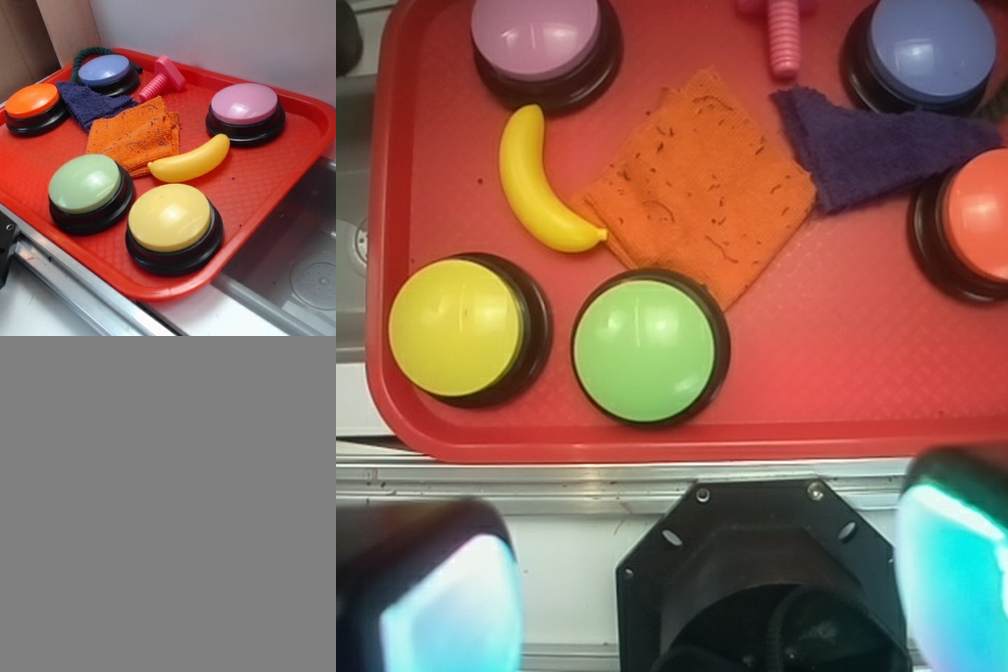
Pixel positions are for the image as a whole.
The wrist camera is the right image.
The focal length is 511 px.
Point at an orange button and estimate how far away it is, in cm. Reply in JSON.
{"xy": [1002, 219], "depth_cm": 26.0}
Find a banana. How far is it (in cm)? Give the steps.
Location: (536, 184)
Edges: (507, 124), (576, 251)
Span in the image = √((576 − 507)² + (251 − 124)²) = 145 px
Real span ≈ 8.0 cm
Depth = focal length × real span / span in the image = 511 × 8.0 / 145 = 28.2 cm
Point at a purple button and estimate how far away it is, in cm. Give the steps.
Location: (933, 45)
Edges: (869, 23), (992, 69)
Span in the image = √((992 − 869)² + (69 − 23)²) = 131 px
Real span ≈ 7.1 cm
Depth = focal length × real span / span in the image = 511 × 7.1 / 131 = 27.7 cm
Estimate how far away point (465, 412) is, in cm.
28.9
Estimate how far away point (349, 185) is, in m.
0.308
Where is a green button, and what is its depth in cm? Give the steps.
Location: (648, 349)
Edges: (572, 348), (729, 348)
Span in the image = 729 − 572 = 157 px
Real span ≈ 8.0 cm
Depth = focal length × real span / span in the image = 511 × 8.0 / 157 = 26.0 cm
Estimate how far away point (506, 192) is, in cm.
27.2
